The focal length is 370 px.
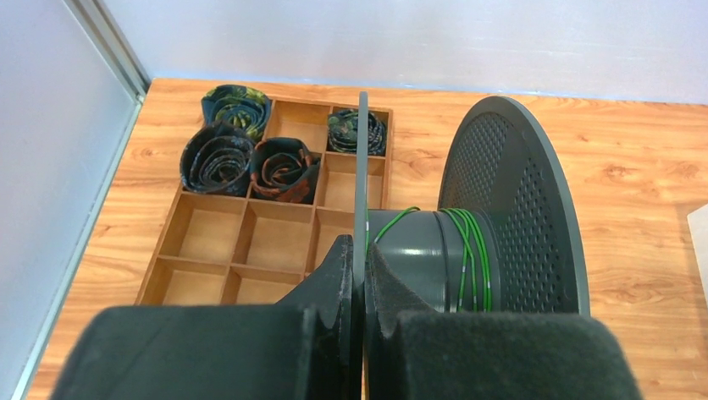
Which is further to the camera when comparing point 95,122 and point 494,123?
point 95,122

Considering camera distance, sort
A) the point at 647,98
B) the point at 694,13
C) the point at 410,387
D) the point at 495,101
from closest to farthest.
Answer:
the point at 410,387, the point at 495,101, the point at 694,13, the point at 647,98

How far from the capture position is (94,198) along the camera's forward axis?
0.54 metres

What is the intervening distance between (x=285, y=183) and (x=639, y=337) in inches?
18.75

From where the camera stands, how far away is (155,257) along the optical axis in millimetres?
413

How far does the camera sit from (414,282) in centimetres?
15.9

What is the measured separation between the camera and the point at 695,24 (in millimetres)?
500

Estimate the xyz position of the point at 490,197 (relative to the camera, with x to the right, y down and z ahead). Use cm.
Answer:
(6.4, -0.1, 17.0)

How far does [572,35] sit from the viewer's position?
522 millimetres

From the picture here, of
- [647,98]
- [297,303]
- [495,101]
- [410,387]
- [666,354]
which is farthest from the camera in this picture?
[647,98]

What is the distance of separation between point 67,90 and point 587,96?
0.80 metres

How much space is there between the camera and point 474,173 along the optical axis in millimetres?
192

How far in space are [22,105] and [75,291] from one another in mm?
225

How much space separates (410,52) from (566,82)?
0.27 m

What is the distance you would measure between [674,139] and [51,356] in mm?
919

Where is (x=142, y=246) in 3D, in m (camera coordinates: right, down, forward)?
(-0.270, 0.060, 0.470)

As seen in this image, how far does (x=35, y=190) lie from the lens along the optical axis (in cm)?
44.9

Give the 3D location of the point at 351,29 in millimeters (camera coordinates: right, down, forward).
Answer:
(-3, -248, 530)

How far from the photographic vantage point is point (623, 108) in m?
0.61

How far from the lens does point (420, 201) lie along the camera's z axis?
513 mm

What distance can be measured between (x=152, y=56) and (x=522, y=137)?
24.50 inches

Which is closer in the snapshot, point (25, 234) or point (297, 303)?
point (297, 303)
